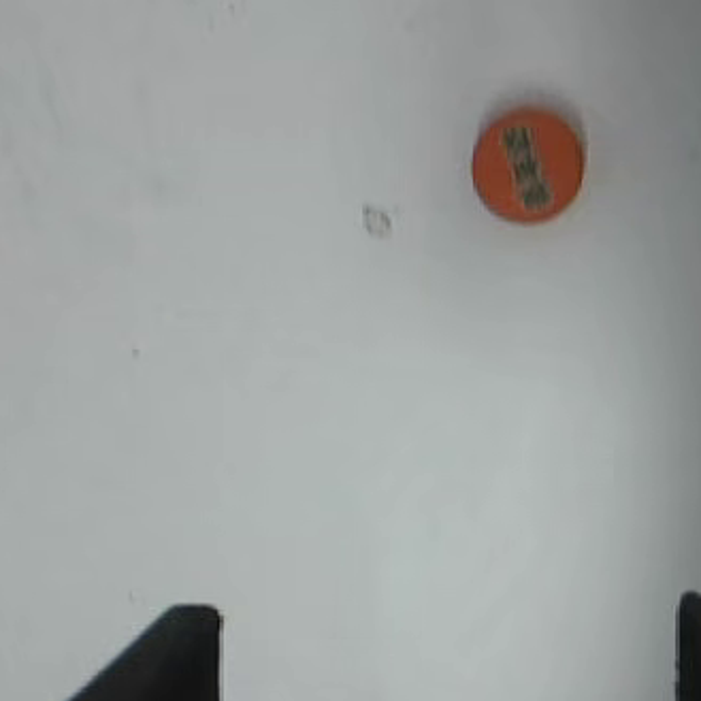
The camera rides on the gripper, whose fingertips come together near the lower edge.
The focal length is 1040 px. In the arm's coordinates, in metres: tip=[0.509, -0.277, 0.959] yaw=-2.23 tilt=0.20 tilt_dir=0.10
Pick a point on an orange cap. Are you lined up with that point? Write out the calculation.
Orange cap: at (529, 152)
Where the gripper would land: (525, 381)
Gap right in the picture ~ 0.000 m
Gap up in the picture ~ 0.061 m
Picture right, in the arm's axes = (cos(yaw), sin(yaw)) = (cos(-2.23), sin(-2.23)) = (-0.612, -0.790)
Picture up, in the arm's axes = (-sin(yaw), cos(yaw)) = (0.790, -0.612)
Move = gap right * picture right + gap up * picture up = 0.000 * (-0.612, -0.790) + 0.061 * (0.790, -0.612) = (0.048, -0.037) m
New position = tip + move = (0.509, -0.277) + (0.048, -0.037) = (0.557, -0.314) m
Length of the move = sqrt(0.048**2 + (-0.037)**2) = 0.061 m
Lined up (within 0.02 m)? 0.061 >= 0.02, so no
